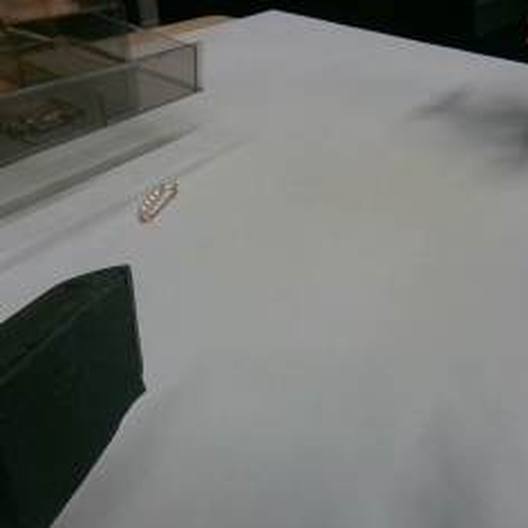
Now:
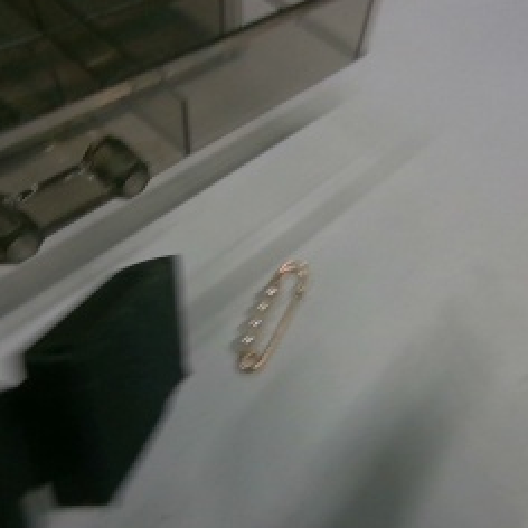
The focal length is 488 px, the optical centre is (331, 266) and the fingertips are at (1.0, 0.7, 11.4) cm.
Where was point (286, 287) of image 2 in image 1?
[164, 192]
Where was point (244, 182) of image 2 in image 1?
[138, 160]
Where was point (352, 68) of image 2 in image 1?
[194, 96]
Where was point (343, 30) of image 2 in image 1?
[179, 75]
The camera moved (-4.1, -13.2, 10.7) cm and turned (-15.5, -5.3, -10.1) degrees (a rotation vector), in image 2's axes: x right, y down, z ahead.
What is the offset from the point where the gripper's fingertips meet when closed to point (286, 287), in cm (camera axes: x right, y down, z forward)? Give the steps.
Match in image 1: (164, 192)
Lens distortion: small
With the camera's turn undone = (164, 192) rotated by (15.5, 5.3, 10.1) degrees = (229, 25)
Shift in y = 25 - 287 = -262 px
Pixels from centre = 25 - 266 = -241 px
Depth = (focal length * move down - pixels from centre * move ahead) / shift = (488 * (-13.2) - (-241) * 10.7) / (-262) = (-6441.6 - (-2578.7)) / (-262) = -3862.9 / (-262) = 14.7 cm
Right of the camera = (x - centre x) * depth / focal length = (286 - 331) * 14.7 / 488 = -1.4 cm
Down from the camera = (y - centre y) * depth / focal length = (287 - 266) * 14.7 / 488 = 0.6 cm
Offset = (right, down, depth) - fingertips = (-1.4, 0.6, 14.7) - (1.0, 0.7, 11.4) = (-2.4, -0.1, 3.3) cm
Between the fingers? no
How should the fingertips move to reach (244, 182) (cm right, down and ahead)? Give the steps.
Match in image 1: (138, 160)
Lens distortion: small
With the camera's turn undone = (138, 160) rotated by (15.5, 5.3, 10.1) degrees = (205, -17)
Shift in y = -17 - 182 = -199 px
Pixels from centre = -17 - 266 = -283 px
Depth = (focal length * move down - pixels from centre * move ahead) / shift = (488 * (-13.2) - (-283) * 10.7) / (-199) = (-6441.6 - (-3028.1)) / (-199) = -3413.5 / (-199) = 17.2 cm
Right of the camera = (x - centre x) * depth / focal length = (244 - 331) * 17.2 / 488 = -3.1 cm
Down from the camera = (y - centre y) * depth / focal length = (182 - 266) * 17.2 / 488 = -3.0 cm
Offset = (right, down, depth) - fingertips = (-3.1, -3.0, 17.2) - (1.0, 0.7, 11.4) = (-4.1, -3.7, 5.8) cm
Between the fingers? no
